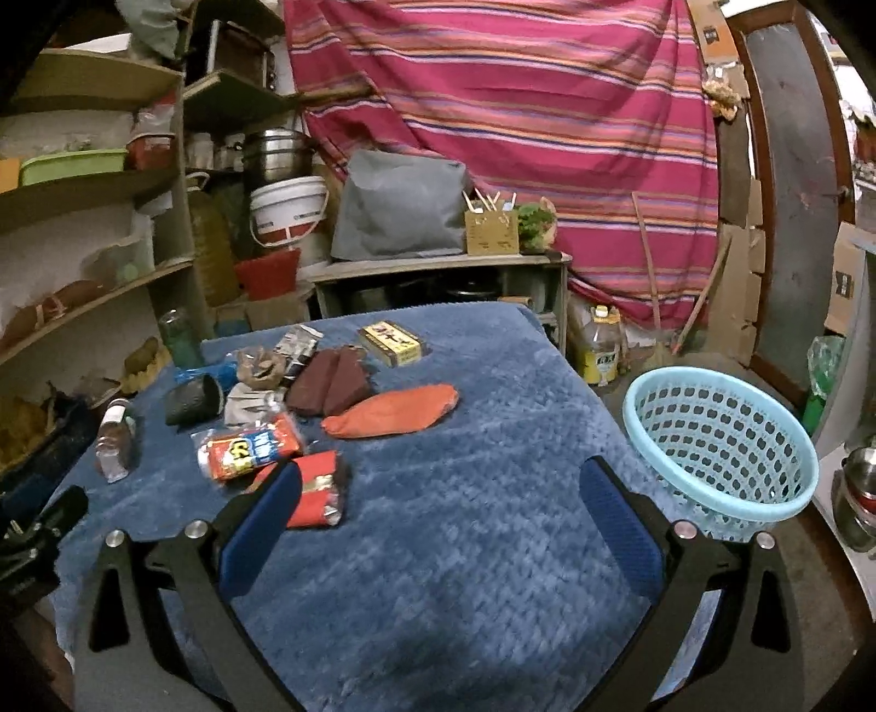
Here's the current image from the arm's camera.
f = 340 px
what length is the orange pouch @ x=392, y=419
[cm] Roughly 14.1 cm at its longest.
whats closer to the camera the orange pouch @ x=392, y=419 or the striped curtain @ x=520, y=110 The orange pouch is in front.
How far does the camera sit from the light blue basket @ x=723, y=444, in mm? It's 325 mm away.
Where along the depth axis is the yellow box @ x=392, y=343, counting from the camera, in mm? 470 mm or so.
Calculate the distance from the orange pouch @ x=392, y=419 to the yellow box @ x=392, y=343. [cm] Approximately 17.2 cm.
